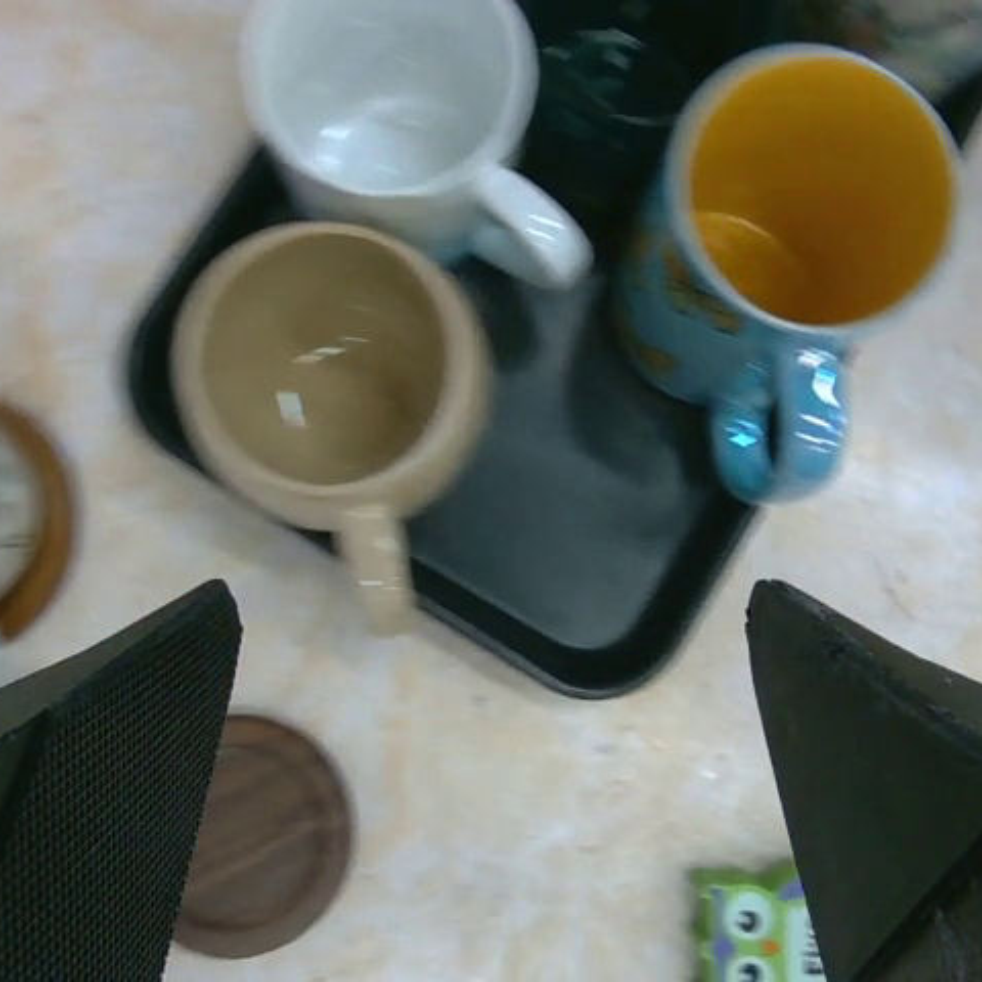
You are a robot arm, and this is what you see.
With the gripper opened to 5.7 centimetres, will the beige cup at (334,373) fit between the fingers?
no
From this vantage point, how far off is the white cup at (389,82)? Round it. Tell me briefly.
Around 32 centimetres.
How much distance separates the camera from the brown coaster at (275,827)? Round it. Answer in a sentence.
I'd estimate 34 centimetres.
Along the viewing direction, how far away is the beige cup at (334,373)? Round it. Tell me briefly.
Roughly 35 centimetres.
